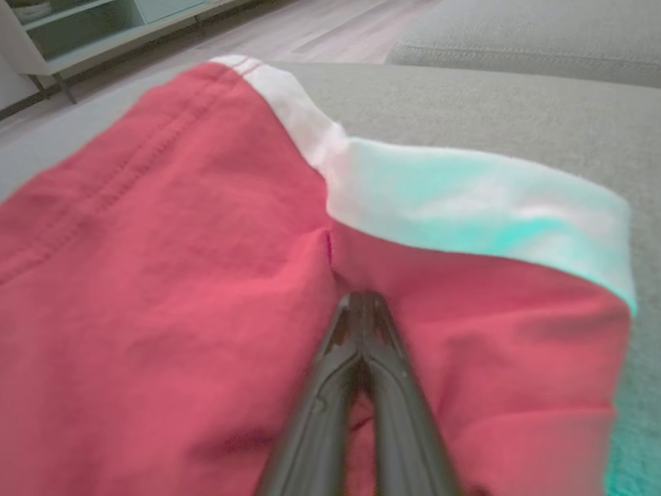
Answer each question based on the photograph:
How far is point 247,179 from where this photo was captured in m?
0.104

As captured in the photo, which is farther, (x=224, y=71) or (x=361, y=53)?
(x=361, y=53)

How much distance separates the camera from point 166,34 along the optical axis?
200.9 cm

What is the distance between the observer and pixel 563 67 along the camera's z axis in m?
0.360

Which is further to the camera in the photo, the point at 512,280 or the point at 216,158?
the point at 216,158

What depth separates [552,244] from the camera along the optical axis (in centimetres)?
7.5

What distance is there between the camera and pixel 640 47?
32.6 centimetres

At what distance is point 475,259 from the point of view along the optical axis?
0.080 meters

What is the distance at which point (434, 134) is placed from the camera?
0.578 feet

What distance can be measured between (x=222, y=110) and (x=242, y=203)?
3.5 centimetres

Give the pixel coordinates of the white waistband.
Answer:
[468, 199]

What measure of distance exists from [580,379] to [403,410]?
0.117 ft

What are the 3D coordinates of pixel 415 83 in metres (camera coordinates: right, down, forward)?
(0.060, -0.117, 0.244)

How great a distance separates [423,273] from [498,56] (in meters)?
0.425

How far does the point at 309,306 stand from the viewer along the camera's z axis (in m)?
0.086

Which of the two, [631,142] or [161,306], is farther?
[631,142]

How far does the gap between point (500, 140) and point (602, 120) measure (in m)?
0.057

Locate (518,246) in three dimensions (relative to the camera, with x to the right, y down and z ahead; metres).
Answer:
(0.045, -0.001, 0.077)
